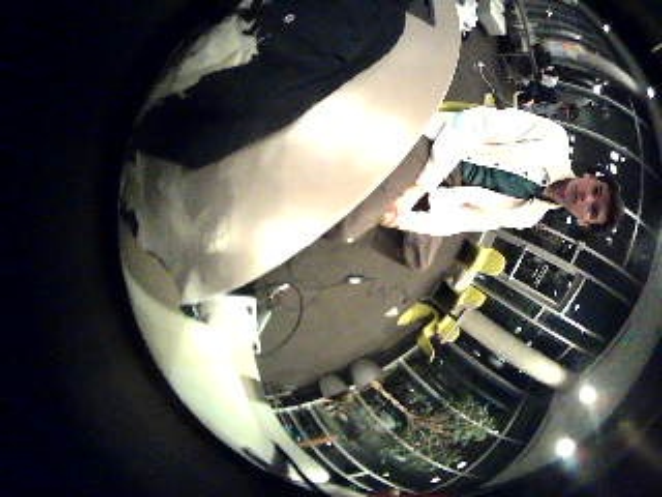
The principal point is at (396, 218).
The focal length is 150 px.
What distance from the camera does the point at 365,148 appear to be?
175mm

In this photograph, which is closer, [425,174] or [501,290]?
[425,174]

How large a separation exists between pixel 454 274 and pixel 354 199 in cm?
321.7

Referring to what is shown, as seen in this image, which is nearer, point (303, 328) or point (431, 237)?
point (431, 237)

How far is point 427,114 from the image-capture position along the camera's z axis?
8.46 inches

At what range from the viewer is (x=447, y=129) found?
0.43 meters

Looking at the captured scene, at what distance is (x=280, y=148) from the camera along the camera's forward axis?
4.61 inches

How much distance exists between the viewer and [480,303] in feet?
8.08

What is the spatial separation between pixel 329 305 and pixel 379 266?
1.908 ft

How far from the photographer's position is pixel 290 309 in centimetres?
95.5

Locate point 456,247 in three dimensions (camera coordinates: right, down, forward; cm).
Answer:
(97.4, 47.1, 246.2)

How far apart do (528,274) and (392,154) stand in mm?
4994

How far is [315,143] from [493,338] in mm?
3823

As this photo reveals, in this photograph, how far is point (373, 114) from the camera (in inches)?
6.46

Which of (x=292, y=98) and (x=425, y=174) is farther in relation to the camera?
(x=425, y=174)

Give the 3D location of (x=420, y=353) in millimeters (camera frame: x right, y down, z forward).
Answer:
(587, 3341, 3085)

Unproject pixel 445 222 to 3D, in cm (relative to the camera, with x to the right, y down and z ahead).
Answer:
(19.8, 1.5, 62.0)

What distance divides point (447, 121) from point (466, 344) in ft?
18.77

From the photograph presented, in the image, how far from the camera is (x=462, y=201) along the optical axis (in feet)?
2.03

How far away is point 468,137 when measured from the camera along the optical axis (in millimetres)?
418

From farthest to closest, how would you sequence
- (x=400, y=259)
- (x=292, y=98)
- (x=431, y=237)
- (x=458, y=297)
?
(x=458, y=297), (x=400, y=259), (x=431, y=237), (x=292, y=98)

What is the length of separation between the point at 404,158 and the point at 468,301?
10.098 ft

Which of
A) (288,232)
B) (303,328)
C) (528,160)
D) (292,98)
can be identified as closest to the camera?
(292,98)
